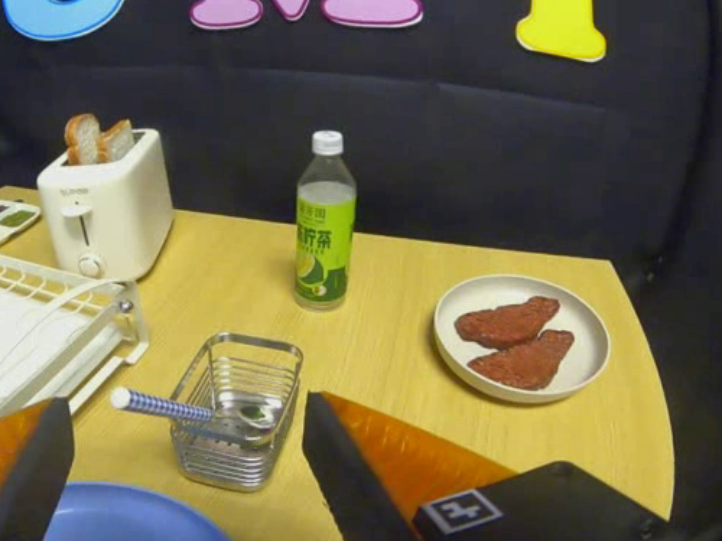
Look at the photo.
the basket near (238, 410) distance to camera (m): 0.366
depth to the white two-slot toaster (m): 0.464
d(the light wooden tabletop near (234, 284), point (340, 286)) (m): 0.135
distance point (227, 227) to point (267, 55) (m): 0.309
